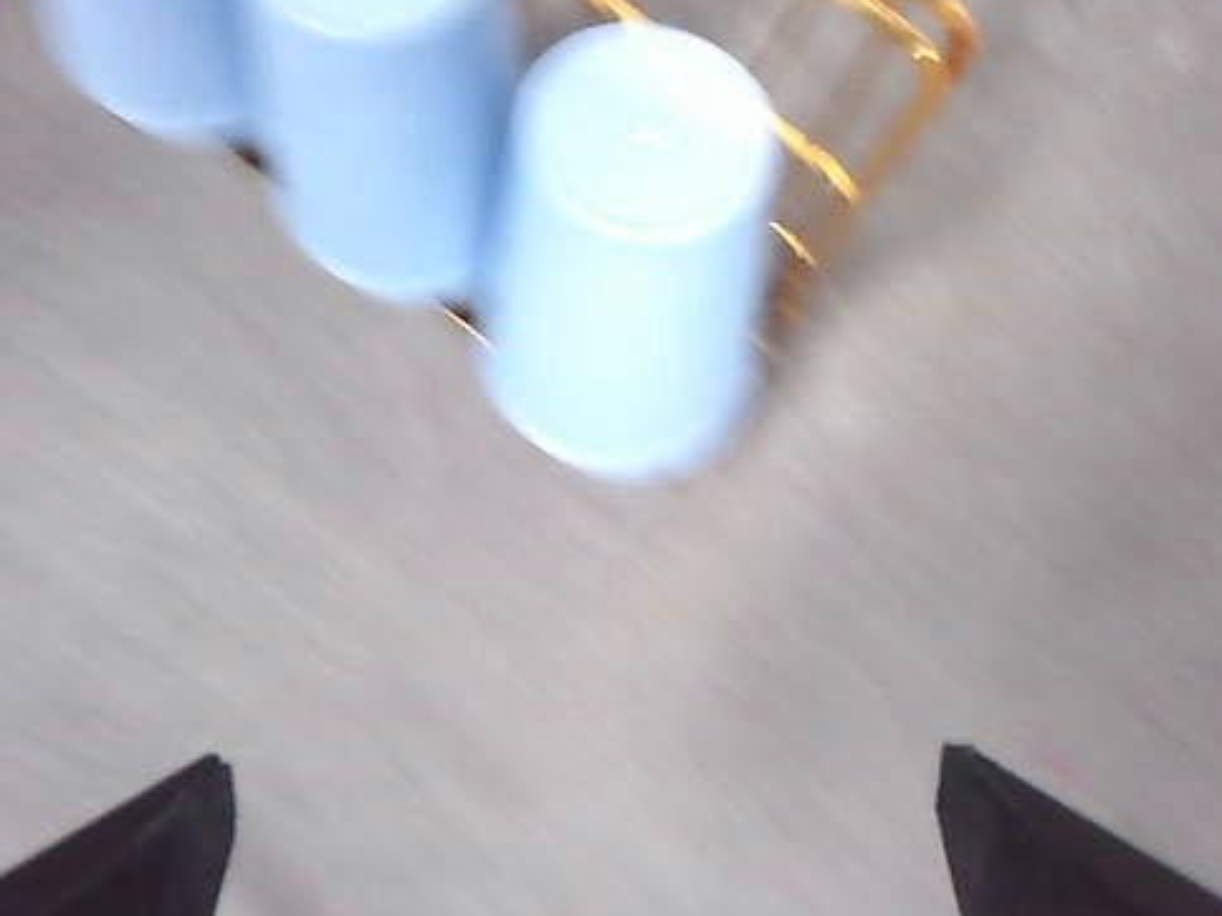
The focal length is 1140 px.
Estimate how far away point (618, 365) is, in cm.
29.3
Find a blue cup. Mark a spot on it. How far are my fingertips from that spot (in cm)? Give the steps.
Where the fingertips would meet: pixel (596, 788), depth ≈ 12.3 cm
Blue cup: pixel (626, 284), depth ≈ 26.3 cm
Forward = object depth - fingertip depth = 26.3 - 12.3 = 14.0 cm
Right of the fingertips ≈ 0.8 cm
Down from the fingertips ≈ -8.3 cm
Total distance = √(forward² + right² + down²) = √(14.0² + 0.8² + (-8.3)²) = 16.3 cm
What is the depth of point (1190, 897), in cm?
8.9
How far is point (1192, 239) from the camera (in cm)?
42.2
